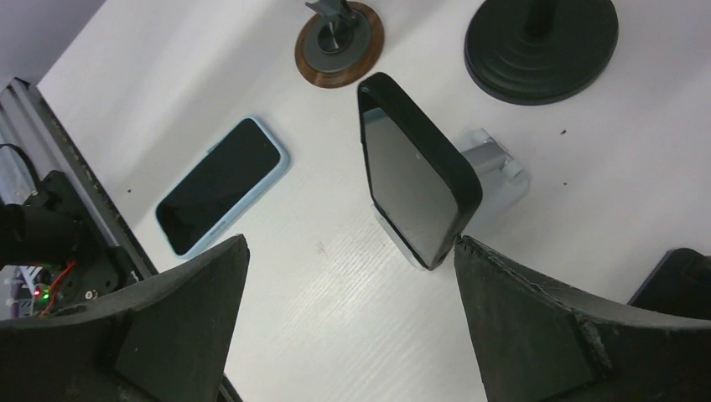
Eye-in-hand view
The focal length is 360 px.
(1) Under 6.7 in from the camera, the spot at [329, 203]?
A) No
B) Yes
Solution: A) No
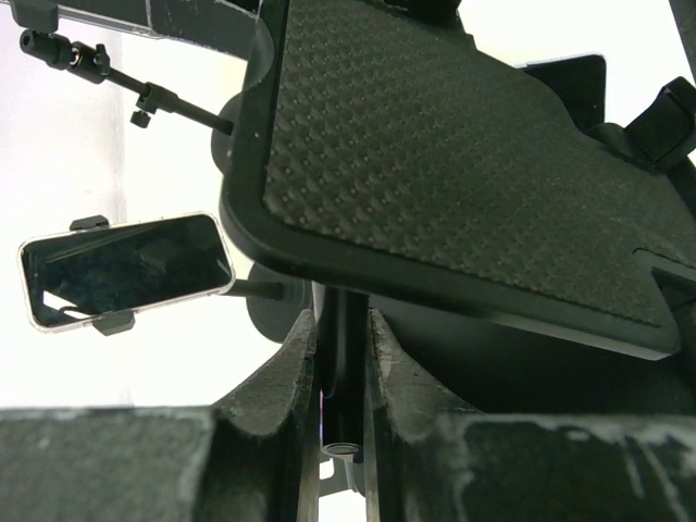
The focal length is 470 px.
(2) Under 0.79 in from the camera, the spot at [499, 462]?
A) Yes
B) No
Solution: B) No
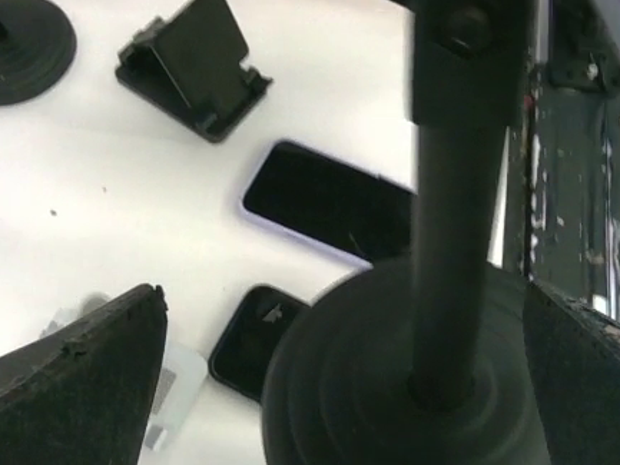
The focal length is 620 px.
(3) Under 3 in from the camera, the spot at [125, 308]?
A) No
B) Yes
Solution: A) No
